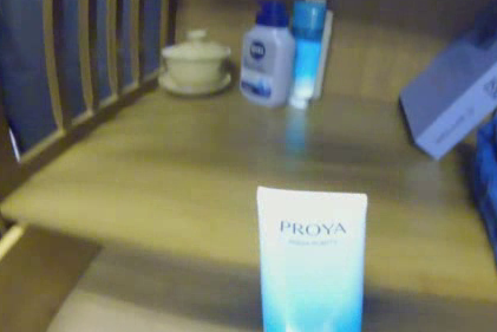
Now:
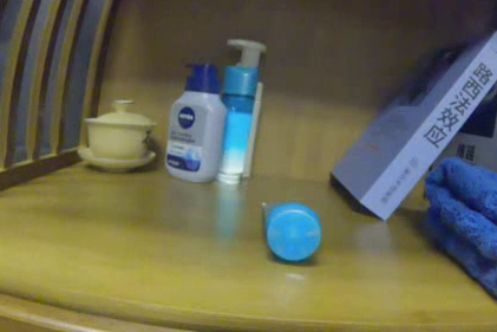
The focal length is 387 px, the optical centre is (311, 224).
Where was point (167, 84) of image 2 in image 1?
[240, 10]
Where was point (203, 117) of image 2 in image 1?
[273, 51]
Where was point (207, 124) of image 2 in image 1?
[276, 57]
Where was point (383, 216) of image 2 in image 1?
[435, 156]
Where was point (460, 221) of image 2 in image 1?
[491, 188]
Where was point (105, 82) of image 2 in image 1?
[179, 8]
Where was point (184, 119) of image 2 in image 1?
[255, 52]
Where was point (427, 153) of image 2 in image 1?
[484, 104]
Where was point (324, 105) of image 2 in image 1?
[397, 33]
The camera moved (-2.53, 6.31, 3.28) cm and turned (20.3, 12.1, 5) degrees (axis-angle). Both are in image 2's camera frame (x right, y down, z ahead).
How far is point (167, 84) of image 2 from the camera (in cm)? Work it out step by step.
Same point in image 1: (240, 10)
Lens distortion: too large to triangulate
Depth by eye ~ 44.8 cm
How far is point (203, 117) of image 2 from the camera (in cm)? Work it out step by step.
Same point in image 1: (273, 51)
Lens distortion: too large to triangulate
Depth by eye ~ 37.9 cm
